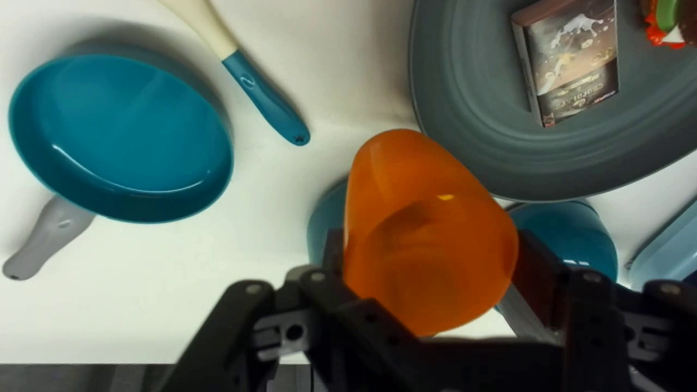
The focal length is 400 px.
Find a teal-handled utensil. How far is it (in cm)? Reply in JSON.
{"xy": [267, 98], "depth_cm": 23.4}
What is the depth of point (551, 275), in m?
0.128
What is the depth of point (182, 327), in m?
0.383
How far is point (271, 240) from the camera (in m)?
0.325
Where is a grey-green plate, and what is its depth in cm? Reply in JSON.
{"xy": [463, 130], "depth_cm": 26.5}
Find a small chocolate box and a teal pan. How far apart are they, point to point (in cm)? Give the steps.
Small chocolate box: at (572, 66), depth ≈ 23.2 cm
Teal pan: at (119, 130), depth ≈ 24.1 cm
Offset across the image ≈ 27.0 cm
Depth offset = 24.1 - 23.2 = 0.9 cm
Distance = √(offset across the image² + depth offset²) = √(27.0² + 0.9²) = 27.0 cm
